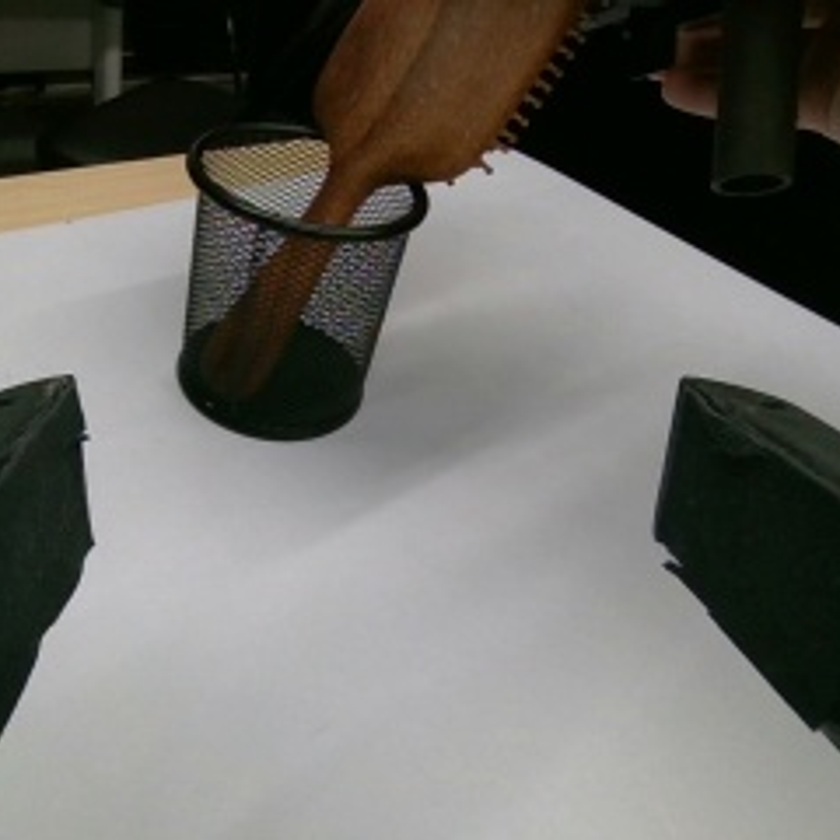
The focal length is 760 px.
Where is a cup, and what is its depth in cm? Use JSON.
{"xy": [278, 358], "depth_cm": 29.0}
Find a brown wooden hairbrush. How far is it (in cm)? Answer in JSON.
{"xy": [435, 68], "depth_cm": 28.2}
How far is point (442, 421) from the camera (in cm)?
34.5
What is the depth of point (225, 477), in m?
0.294
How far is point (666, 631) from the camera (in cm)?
27.8
